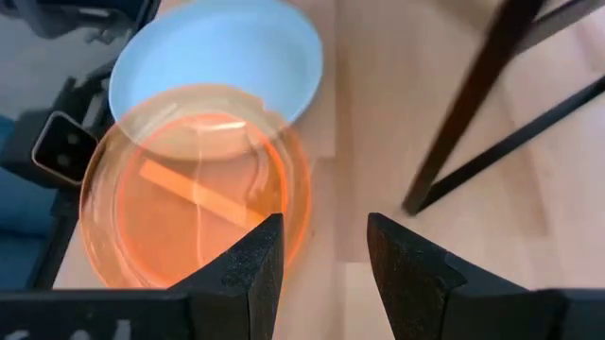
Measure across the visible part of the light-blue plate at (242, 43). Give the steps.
Actual size ≈ 18.8 cm
Opposite edges: (118, 59), (323, 61)
Size in the image = sqrt((323 - 118)^2 + (61 - 59)^2) = 205 px
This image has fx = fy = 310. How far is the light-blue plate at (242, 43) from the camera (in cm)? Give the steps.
Depth = focal length * actual size / size in the image = 310 * 18.8 / 205 = 28.4 cm
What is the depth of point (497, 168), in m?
0.220
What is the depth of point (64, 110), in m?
0.232
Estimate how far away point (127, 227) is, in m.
0.224
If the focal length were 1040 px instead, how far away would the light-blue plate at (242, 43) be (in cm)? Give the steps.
Depth = focal length * actual size / size in the image = 1040 * 18.8 / 205 = 95.4 cm
